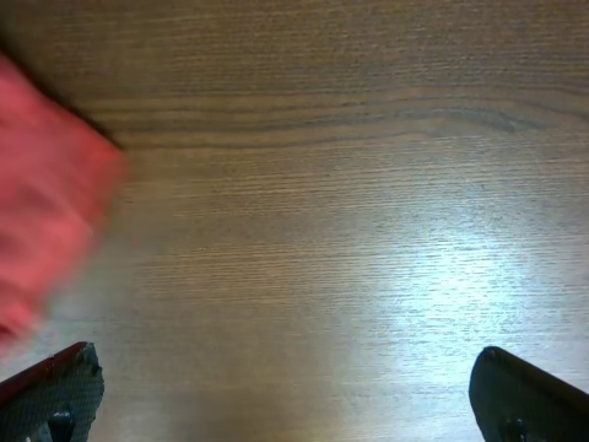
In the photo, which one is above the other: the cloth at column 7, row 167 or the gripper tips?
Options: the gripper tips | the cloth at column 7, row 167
the cloth at column 7, row 167

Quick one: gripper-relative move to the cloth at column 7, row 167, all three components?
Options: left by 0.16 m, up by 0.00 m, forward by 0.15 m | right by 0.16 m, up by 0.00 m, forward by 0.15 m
left by 0.16 m, up by 0.00 m, forward by 0.15 m

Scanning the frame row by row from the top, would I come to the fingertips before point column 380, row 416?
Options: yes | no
yes

